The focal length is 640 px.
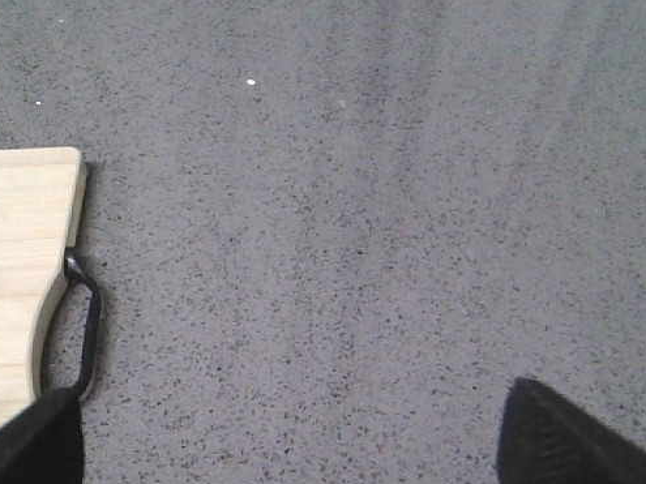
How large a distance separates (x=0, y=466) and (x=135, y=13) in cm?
52.3

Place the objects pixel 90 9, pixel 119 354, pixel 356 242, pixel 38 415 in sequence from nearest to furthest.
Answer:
pixel 38 415 → pixel 119 354 → pixel 356 242 → pixel 90 9

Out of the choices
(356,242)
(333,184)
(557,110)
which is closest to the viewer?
(356,242)

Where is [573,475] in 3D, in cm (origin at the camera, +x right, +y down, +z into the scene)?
(3.6, 3.3, 9.2)

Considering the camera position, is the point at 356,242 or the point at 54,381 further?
the point at 356,242

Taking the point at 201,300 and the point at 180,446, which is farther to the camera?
the point at 201,300

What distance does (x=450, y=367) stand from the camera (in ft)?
1.082

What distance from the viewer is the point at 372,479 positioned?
0.288 metres

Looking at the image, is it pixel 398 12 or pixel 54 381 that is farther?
pixel 398 12

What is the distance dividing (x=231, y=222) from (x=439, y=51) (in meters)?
0.245

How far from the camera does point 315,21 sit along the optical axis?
546 mm

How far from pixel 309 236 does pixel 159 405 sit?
0.134 meters

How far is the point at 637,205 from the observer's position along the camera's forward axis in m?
0.416

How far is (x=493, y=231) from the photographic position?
0.394 meters

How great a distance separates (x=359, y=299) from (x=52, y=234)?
0.574ft

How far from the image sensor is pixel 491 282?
368 mm

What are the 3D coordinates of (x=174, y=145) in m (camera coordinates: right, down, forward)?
(-0.101, -0.066, 0.434)

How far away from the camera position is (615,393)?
0.325 metres

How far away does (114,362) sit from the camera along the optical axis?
12.62 inches

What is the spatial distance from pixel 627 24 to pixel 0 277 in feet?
1.730

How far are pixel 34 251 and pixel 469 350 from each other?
9.42 inches

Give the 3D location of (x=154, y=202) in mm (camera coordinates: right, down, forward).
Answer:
(-105, -24, 397)

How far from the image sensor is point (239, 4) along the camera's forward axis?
0.560m
